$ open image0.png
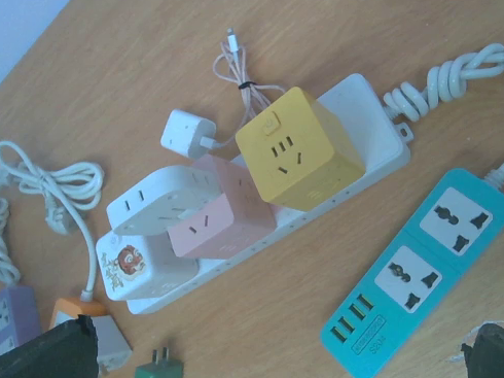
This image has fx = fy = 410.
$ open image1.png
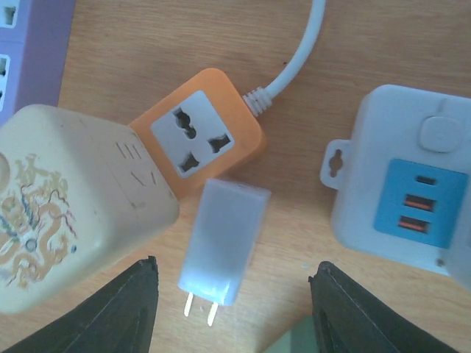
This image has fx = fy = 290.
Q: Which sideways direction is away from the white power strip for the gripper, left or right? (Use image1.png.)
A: Left
